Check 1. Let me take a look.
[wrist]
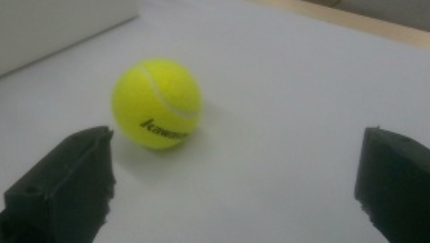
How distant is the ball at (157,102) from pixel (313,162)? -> 0.125 metres.
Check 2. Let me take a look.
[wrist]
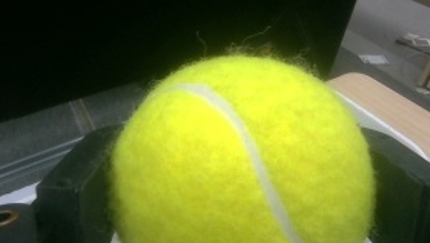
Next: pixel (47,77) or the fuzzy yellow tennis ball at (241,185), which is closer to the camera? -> The fuzzy yellow tennis ball at (241,185).
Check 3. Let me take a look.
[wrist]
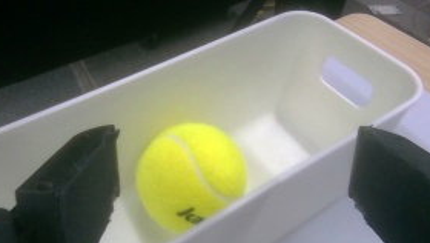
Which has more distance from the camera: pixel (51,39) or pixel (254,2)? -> Pixel (254,2).
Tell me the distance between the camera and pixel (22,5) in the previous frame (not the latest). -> 0.903 metres.
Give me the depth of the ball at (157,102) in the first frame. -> 0.223 metres.
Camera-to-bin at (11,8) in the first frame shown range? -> 0.323 metres.
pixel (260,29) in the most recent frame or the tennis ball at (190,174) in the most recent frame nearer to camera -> The tennis ball at (190,174) in the most recent frame.
